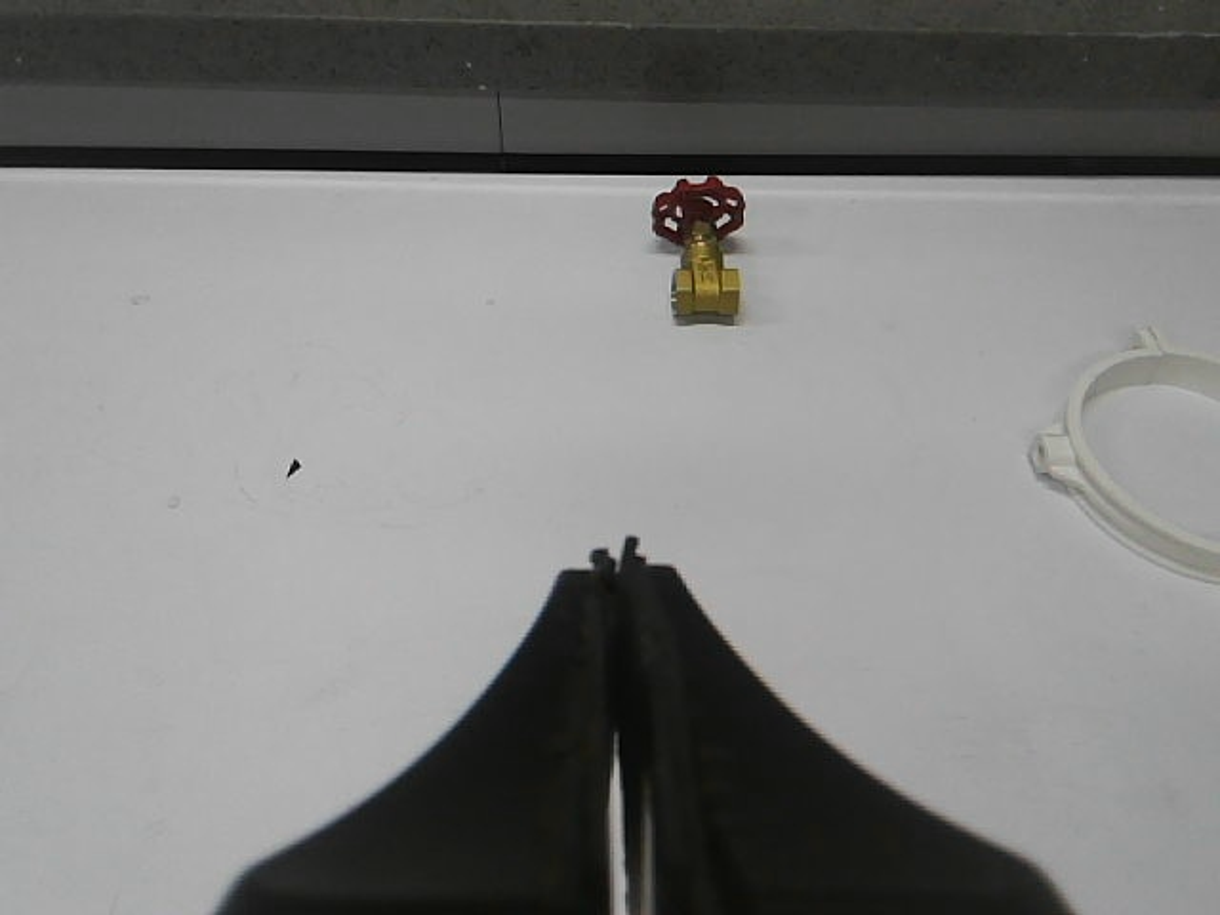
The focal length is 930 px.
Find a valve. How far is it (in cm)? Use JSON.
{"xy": [692, 214], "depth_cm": 50.5}
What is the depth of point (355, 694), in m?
0.354
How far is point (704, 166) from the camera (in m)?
0.582
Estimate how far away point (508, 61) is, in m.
0.516
